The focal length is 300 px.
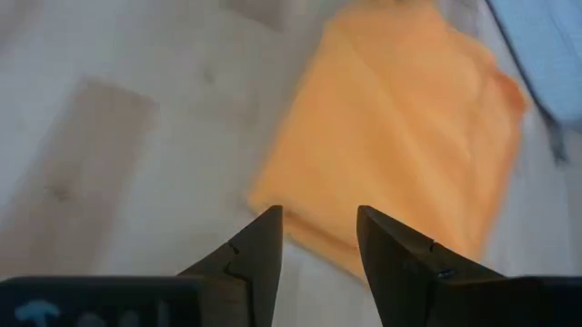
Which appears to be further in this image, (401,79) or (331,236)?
(401,79)

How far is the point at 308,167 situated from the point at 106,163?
102mm

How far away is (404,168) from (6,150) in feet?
0.675

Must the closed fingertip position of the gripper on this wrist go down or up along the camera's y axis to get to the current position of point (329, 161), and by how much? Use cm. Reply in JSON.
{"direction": "up", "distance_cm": 2.1}

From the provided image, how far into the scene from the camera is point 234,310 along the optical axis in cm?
4.9

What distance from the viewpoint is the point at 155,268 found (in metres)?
0.133

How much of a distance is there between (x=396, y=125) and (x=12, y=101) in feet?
0.678

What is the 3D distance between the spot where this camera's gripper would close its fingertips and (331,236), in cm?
5.6

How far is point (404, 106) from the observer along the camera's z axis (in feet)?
0.663

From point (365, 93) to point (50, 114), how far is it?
17.4 cm

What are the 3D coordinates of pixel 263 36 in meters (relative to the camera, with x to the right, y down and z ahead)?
(-0.019, -0.082, 0.186)

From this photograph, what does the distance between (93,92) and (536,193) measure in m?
0.311

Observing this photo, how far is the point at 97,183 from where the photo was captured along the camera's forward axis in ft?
0.441

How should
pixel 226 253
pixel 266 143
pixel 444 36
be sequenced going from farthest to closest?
pixel 444 36, pixel 266 143, pixel 226 253

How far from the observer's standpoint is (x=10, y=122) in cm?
13.0

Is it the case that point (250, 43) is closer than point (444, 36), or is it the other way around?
point (250, 43)

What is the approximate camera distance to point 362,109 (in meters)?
0.190

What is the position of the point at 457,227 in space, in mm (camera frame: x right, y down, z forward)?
(107, 41, 190)

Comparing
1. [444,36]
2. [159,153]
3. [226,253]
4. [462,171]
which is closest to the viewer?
[226,253]

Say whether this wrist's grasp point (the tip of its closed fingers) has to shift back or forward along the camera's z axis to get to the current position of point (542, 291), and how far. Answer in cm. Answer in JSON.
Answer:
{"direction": "back", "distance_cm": 7.4}

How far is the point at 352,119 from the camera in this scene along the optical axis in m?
0.186

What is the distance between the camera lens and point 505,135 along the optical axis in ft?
0.746

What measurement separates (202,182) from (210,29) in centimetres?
9.4

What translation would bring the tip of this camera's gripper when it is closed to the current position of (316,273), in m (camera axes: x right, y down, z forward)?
(0.002, 0.040, 0.047)

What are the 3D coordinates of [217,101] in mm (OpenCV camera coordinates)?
(-43, -36, 165)

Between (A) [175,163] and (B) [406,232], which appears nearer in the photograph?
(B) [406,232]

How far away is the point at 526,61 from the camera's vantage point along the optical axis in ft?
0.885
